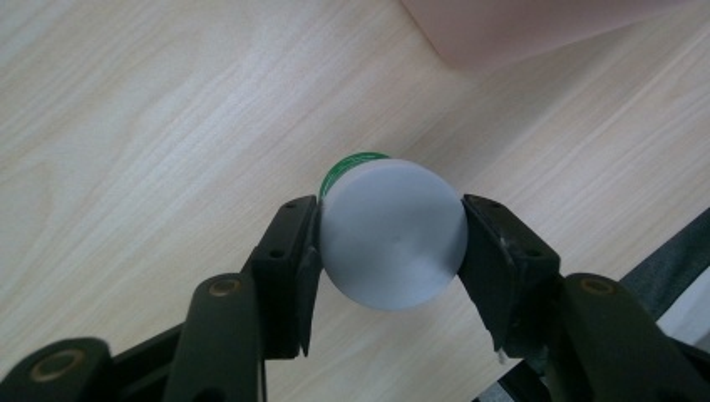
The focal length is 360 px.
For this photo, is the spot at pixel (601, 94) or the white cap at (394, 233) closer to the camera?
The white cap at (394, 233)
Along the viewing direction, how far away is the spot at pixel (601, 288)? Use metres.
0.068 metres
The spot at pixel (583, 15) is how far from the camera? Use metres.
0.099 metres
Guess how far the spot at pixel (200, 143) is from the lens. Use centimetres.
17.6 centimetres
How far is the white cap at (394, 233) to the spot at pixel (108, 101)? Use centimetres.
15.5 centimetres
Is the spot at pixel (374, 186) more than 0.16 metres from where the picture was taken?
No
